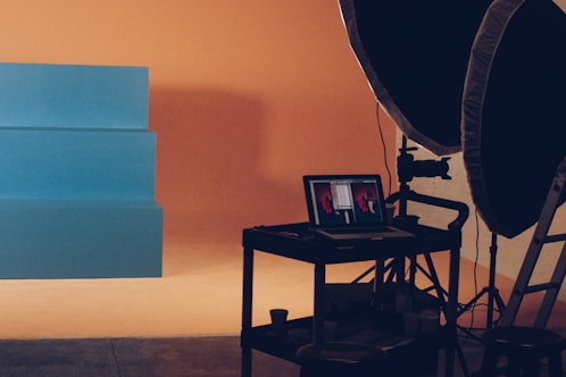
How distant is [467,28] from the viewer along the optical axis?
3308 mm

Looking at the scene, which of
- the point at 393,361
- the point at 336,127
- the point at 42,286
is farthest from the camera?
the point at 336,127

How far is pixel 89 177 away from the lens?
618 cm

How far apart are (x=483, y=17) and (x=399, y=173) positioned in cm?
52

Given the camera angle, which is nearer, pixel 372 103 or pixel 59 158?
pixel 59 158

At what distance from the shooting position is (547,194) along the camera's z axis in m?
3.23

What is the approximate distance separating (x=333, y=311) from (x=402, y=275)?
1.07 feet

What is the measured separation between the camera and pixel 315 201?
2.90 metres

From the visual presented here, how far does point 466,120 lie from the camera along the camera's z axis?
291cm

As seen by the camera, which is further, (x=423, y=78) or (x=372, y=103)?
(x=372, y=103)

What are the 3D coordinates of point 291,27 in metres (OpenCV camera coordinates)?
(0.06, -1.16, 7.83)

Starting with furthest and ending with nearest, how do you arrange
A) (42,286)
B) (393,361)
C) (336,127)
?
1. (336,127)
2. (42,286)
3. (393,361)

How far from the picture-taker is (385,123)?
8.06m

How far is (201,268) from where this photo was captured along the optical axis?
6.28 metres

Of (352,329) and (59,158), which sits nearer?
(352,329)

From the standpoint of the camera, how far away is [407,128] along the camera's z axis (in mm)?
3042

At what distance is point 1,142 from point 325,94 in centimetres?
268

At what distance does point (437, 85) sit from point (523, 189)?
398mm

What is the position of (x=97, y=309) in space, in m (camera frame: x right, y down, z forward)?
(-0.88, 0.58, 5.15)

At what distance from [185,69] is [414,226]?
4.85 metres

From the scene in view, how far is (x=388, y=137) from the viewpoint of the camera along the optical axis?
26.3ft

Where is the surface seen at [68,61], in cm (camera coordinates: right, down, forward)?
(-147, -87, 746)

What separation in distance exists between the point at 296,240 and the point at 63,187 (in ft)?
12.0
